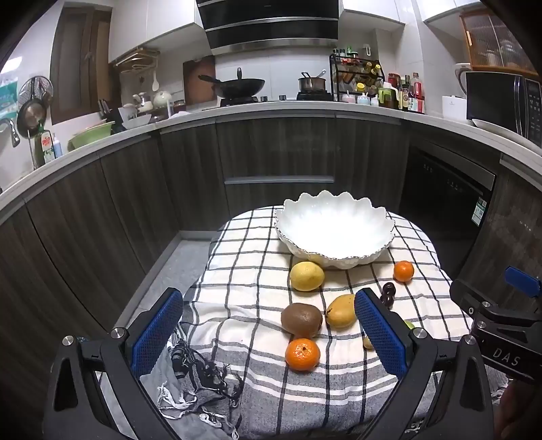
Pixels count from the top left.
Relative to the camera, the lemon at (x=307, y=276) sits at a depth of 34.6 cm.
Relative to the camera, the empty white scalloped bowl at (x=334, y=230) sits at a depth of 52.7 cm.
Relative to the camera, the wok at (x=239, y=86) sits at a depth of 96.0 cm.
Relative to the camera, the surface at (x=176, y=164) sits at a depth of 106.8 cm.
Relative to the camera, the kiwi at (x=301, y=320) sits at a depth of 27.0 cm.
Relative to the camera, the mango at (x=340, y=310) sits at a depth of 28.8 cm.
